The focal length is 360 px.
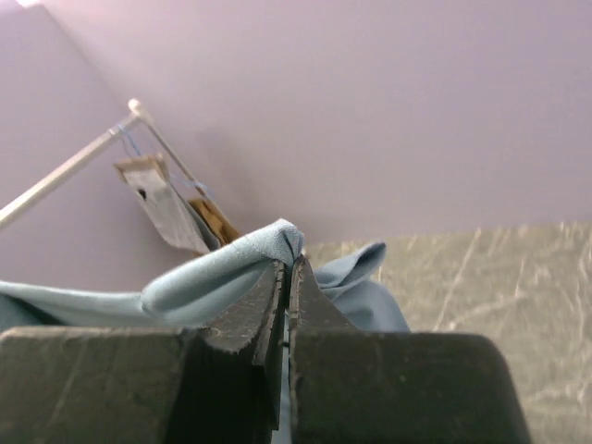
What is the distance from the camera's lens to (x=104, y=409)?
0.029m

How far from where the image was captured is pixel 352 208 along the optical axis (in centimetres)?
96.6

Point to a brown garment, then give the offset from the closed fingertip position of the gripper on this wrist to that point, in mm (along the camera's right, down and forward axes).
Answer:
(215, 222), offset (-197, -14, 684)

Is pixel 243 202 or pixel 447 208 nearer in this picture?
pixel 447 208

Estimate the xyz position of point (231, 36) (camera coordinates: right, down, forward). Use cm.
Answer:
(-15.3, -39.1, 76.8)

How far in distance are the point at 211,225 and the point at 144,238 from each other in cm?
31.8

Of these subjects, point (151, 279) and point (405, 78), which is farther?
point (151, 279)

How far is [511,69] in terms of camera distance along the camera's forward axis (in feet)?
2.031

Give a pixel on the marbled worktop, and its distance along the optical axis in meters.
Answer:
[499, 268], 0.750 meters

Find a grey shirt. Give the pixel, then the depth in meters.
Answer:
(166, 203), 0.852 meters

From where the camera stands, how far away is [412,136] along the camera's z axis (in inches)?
30.27

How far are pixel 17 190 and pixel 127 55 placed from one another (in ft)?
1.348

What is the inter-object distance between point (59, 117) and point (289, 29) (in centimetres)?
58.3

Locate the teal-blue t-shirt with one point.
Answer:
(213,278)

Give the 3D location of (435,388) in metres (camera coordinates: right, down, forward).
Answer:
(0.011, 0.014, 0.030)

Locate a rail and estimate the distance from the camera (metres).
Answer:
[61, 176], 0.686 metres

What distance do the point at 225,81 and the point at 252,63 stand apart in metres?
0.092

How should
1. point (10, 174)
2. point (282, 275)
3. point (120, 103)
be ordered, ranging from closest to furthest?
point (282, 275), point (10, 174), point (120, 103)

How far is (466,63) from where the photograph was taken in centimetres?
63.8

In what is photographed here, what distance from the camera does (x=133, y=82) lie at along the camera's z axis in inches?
37.56

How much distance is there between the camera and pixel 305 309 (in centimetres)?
8.9

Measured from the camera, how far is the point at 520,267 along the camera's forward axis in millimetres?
730
